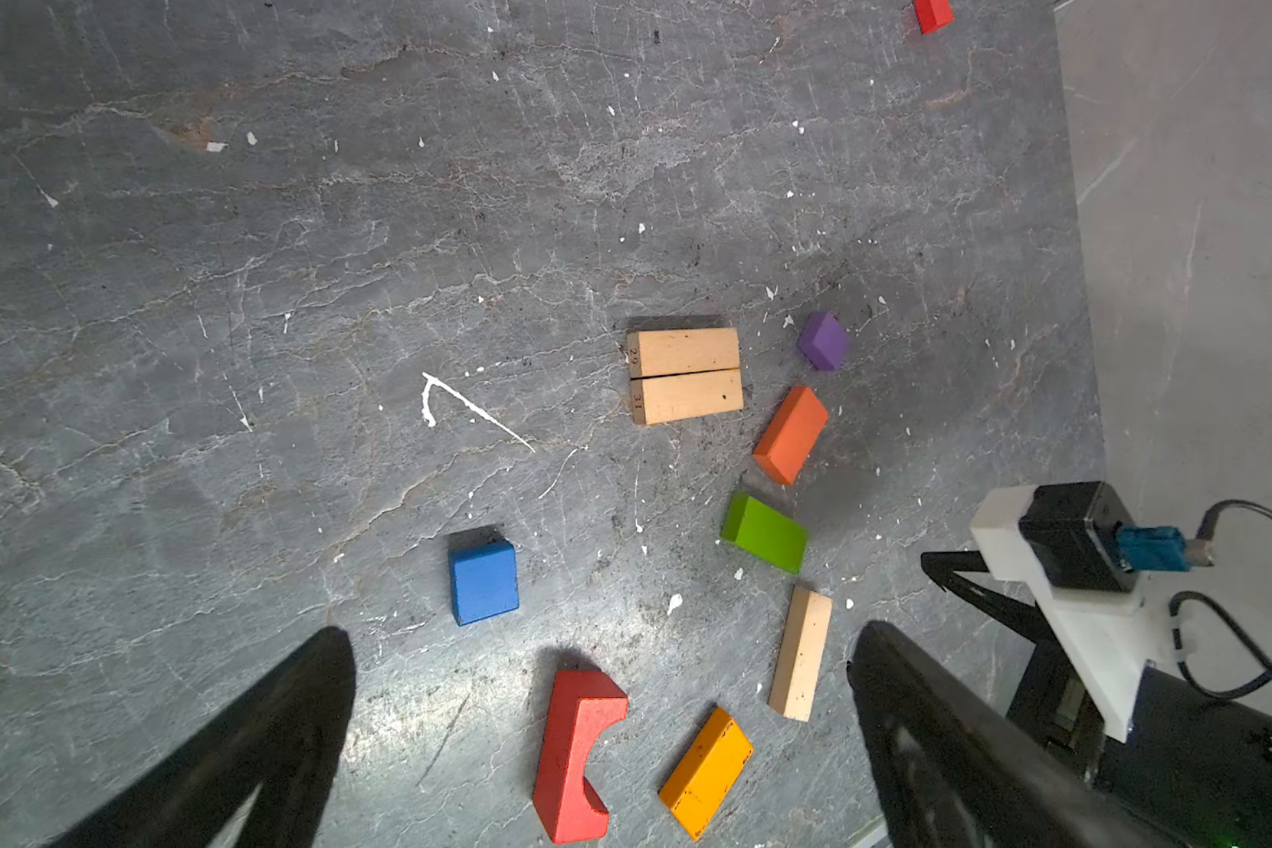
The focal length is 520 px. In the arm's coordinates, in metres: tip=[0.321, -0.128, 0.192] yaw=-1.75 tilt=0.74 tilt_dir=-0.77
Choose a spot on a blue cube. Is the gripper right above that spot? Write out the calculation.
Blue cube: at (486, 574)
Going straight down, the gripper lands at: (436, 519)
Offset right in the picture: about 0.023 m
Offset up in the picture: about -0.024 m
Picture right, in the arm's axes = (cos(yaw), sin(yaw)) = (cos(-1.75), sin(-1.75)) = (-0.178, -0.984)
Picture up, in the arm's axes = (-sin(yaw), cos(yaw)) = (0.984, -0.178)
Move = offset right * picture right + offset up * picture up = 0.023 * (-0.178, -0.984) + (-0.024) * (0.984, -0.178) = (-0.028, -0.018) m
New position = tip + move = (0.321, -0.128) + (-0.028, -0.018) = (0.293, -0.146) m
Distance to move = sqrt((-0.028)^2 + (-0.018)^2) = 0.033 m
Lined up (within 0.02 m)? 0.033 >= 0.02, so no
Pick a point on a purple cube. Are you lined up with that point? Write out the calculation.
Purple cube: at (823, 338)
Going straight down, the gripper lands at: (436, 519)
Offset right in the picture: about 0.262 m
Offset up in the picture: about 0.101 m
Picture right, in the arm's axes = (cos(yaw), sin(yaw)) = (cos(-1.75), sin(-1.75)) = (-0.178, -0.984)
Picture up, in the arm's axes = (-sin(yaw), cos(yaw)) = (0.984, -0.178)
Move = offset right * picture right + offset up * picture up = 0.262 * (-0.178, -0.984) + 0.101 * (0.984, -0.178) = (0.053, -0.276) m
New position = tip + move = (0.321, -0.128) + (0.053, -0.276) = (0.374, -0.404) m
Distance to move = sqrt(0.053^2 + (-0.276)^2) = 0.281 m
Lined up (within 0.02 m)? 0.281 >= 0.02, so no
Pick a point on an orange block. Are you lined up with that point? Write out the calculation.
Orange block: at (782, 453)
Going straight down, the gripper lands at: (436, 519)
Offset right in the picture: about 0.221 m
Offset up in the picture: about 0.026 m
Picture right, in the arm's axes = (cos(yaw), sin(yaw)) = (cos(-1.75), sin(-1.75)) = (-0.178, -0.984)
Picture up, in the arm's axes = (-sin(yaw), cos(yaw)) = (0.984, -0.178)
Move = offset right * picture right + offset up * picture up = 0.221 * (-0.178, -0.984) + 0.026 * (0.984, -0.178) = (-0.014, -0.222) m
New position = tip + move = (0.321, -0.128) + (-0.014, -0.222) = (0.307, -0.350) m
Distance to move = sqrt((-0.014)^2 + (-0.222)^2) = 0.222 m
Lined up (within 0.02 m)? 0.222 >= 0.02, so no
